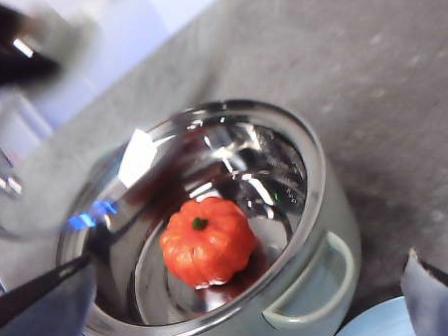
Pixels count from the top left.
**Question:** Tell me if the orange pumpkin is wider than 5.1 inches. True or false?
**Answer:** false

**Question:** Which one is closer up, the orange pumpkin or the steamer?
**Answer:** the steamer

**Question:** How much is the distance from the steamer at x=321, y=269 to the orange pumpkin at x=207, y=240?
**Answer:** 4.2 inches

